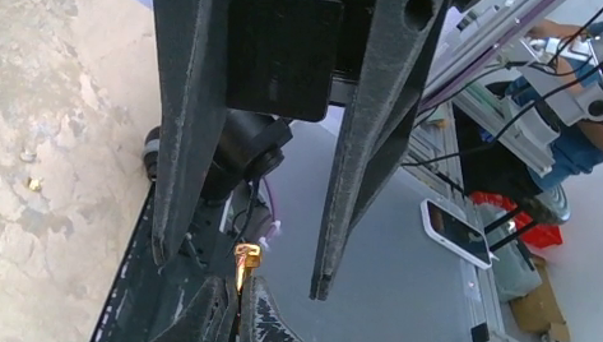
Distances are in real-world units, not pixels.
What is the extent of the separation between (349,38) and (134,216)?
0.414m

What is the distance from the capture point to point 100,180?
53.6cm

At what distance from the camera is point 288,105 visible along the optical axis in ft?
0.652

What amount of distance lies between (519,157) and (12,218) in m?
1.252

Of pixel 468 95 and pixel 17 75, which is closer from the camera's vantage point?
pixel 17 75

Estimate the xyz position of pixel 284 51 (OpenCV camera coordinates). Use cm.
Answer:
(-0.6, -3.9, 18.3)

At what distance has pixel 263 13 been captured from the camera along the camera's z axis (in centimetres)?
17.5

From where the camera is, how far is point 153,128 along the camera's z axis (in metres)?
0.594

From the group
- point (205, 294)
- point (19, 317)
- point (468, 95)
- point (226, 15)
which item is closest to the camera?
point (205, 294)

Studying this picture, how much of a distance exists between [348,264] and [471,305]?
0.842 feet

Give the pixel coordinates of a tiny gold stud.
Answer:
(244, 257)

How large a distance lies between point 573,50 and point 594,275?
88.93 inches

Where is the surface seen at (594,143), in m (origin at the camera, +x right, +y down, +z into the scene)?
(0.721, -0.066, 1.394)

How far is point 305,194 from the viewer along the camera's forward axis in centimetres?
74.2

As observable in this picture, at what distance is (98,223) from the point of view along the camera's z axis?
0.506 meters

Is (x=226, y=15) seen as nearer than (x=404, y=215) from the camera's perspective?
Yes

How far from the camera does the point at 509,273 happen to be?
2.528 metres

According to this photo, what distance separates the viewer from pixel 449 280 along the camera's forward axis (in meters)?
0.848
